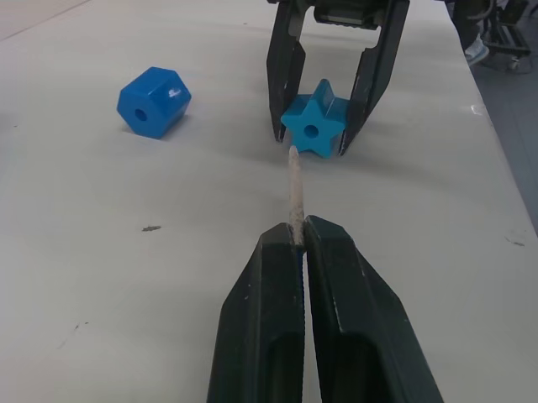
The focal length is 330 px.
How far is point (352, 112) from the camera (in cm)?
16.0
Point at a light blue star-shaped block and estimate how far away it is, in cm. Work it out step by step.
Location: (314, 117)
Opposite edges: (295, 144), (341, 98)
Apparent size = sqrt((341 - 295)**2 + (144 - 98)**2) = 65 px
Actual size ~ 3.5 cm
Distance = focal length * actual size / apparent size = 330 * 3.5 / 65 = 17.8 cm
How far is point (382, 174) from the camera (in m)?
0.165
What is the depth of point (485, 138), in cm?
19.3
